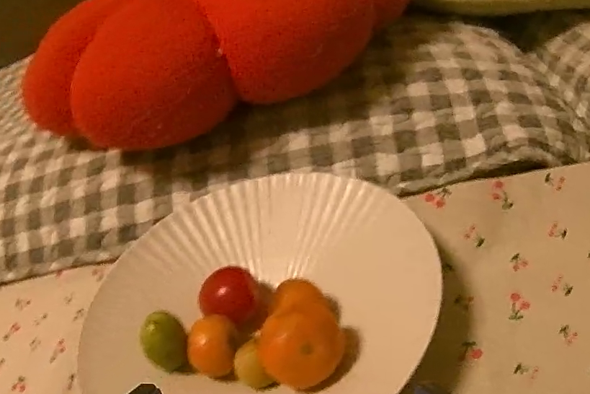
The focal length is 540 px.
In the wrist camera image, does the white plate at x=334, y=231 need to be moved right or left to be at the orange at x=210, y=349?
left
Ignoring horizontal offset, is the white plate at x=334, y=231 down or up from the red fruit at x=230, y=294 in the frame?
up
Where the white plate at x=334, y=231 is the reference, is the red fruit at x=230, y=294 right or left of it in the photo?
left
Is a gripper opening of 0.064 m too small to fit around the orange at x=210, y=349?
no
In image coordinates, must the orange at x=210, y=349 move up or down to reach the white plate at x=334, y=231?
up
